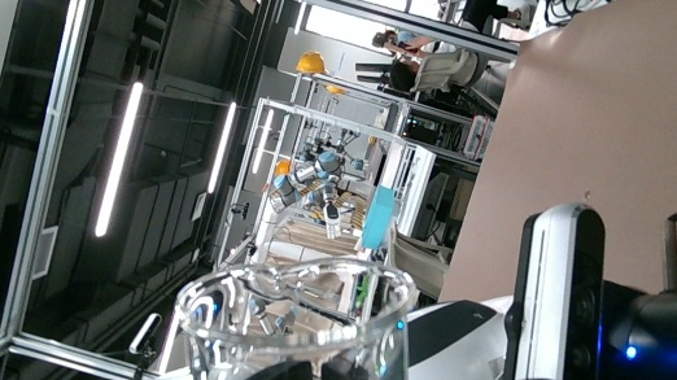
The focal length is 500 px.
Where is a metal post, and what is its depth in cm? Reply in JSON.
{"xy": [73, 40], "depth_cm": 130.6}
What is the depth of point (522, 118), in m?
1.12
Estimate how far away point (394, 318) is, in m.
0.10
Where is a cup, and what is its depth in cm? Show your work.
Pixel: (297, 346)
Endpoints: (191, 370), (406, 370)
Size in the image = 406 - 191 = 215 px
Physical size ≈ 4.5 cm
Distance from the camera = focal length · physical size / size in the image = 500 · 4.5 / 215 = 10.5 cm
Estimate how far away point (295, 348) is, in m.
0.10
